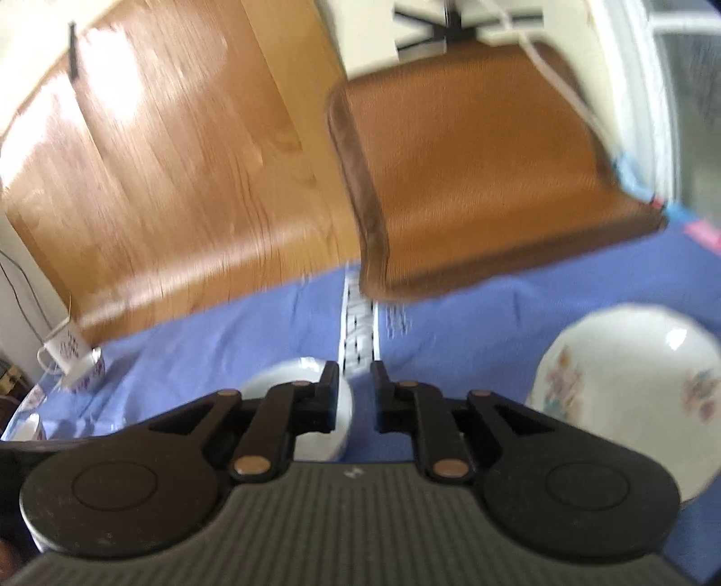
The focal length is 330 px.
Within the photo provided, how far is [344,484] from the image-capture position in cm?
5.2

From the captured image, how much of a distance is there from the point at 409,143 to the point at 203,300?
14.99 inches

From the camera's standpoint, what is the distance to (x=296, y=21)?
0.321 meters

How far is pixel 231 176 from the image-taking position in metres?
0.440

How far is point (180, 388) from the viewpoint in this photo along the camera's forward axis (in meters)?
0.302

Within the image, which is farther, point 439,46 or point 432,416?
point 439,46

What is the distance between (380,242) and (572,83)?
358 mm

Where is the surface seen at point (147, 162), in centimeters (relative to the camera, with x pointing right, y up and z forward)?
(-31.5, 19.7, 42.5)

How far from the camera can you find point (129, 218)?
474 millimetres

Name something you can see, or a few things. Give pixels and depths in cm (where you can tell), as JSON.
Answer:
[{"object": "white mug", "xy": [68, 352], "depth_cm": 45.9}, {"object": "white floral plate", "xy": [631, 397]}]

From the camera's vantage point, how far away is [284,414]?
7.8cm

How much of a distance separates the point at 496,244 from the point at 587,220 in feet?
0.359

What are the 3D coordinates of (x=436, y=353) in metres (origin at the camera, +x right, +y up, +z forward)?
(0.058, -0.043, 0.220)

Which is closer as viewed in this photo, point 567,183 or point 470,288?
point 470,288

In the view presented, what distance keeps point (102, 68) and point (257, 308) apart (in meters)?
0.473

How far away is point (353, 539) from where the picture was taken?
0.128ft

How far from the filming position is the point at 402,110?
0.362 metres

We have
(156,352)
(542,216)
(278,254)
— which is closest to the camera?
(542,216)
